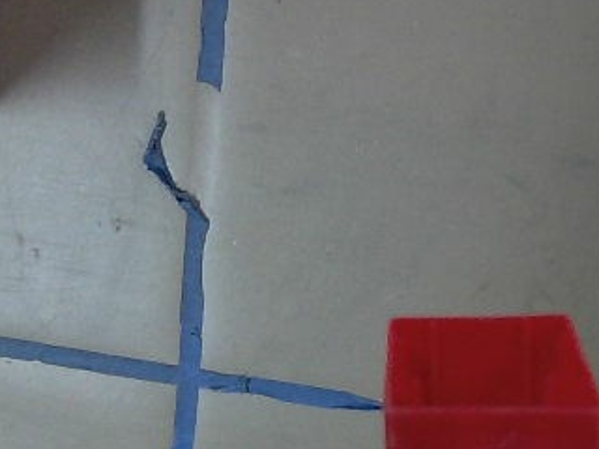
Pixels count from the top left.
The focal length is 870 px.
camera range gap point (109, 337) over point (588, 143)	6.8 centimetres
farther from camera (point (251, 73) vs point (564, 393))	point (251, 73)
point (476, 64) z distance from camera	33.6 centimetres
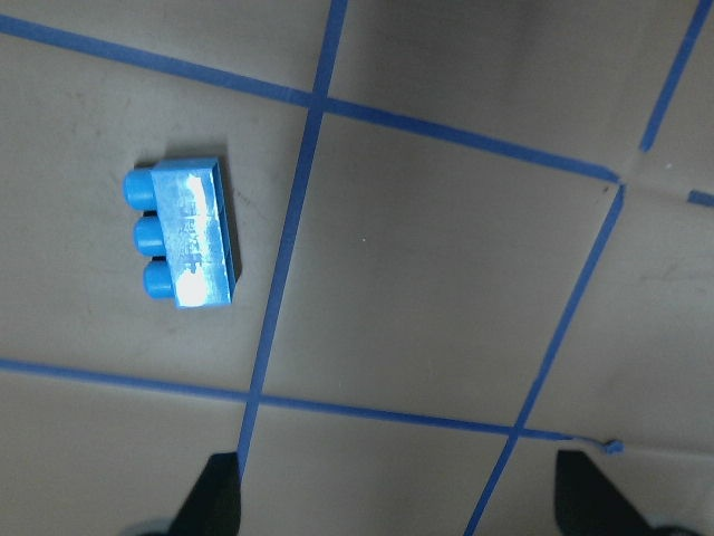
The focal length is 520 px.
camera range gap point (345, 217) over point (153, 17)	6.4 centimetres
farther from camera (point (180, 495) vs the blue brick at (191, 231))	point (180, 495)
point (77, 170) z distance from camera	33.5 centimetres
